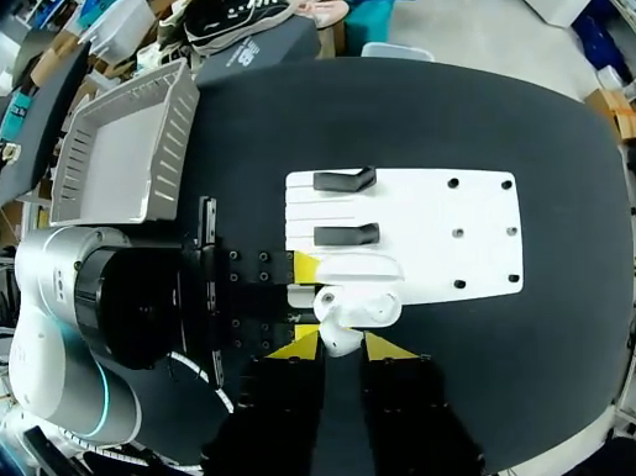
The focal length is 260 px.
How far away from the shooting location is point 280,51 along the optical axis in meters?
0.48

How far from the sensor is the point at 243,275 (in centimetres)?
15.9

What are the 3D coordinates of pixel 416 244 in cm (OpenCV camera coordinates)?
(11.2, 0.8, 28.1)

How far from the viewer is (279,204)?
12.42 inches

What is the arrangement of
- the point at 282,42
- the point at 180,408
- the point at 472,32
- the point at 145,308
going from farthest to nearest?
1. the point at 472,32
2. the point at 282,42
3. the point at 180,408
4. the point at 145,308

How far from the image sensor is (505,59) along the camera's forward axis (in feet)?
3.34

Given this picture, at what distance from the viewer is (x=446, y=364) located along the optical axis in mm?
271

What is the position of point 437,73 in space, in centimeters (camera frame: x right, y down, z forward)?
(17.2, -24.8, 30.1)

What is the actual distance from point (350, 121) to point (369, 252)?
0.17 meters

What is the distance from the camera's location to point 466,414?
0.853ft

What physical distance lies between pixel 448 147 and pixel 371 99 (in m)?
0.12

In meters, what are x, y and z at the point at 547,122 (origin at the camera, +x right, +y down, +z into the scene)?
(0.370, -0.192, 0.269)

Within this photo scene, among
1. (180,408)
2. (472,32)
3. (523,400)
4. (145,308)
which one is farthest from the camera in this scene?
(472,32)

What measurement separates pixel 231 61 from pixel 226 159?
1.189ft

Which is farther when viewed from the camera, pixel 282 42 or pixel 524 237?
pixel 282 42

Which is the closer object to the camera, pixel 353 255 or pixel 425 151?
pixel 353 255

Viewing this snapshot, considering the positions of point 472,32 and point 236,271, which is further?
point 472,32

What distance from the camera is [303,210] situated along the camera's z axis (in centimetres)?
30.3

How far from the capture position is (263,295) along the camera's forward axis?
0.31 meters

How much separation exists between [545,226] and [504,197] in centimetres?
8.7

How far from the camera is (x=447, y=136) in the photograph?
29.2cm

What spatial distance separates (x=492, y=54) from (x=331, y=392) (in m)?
1.84
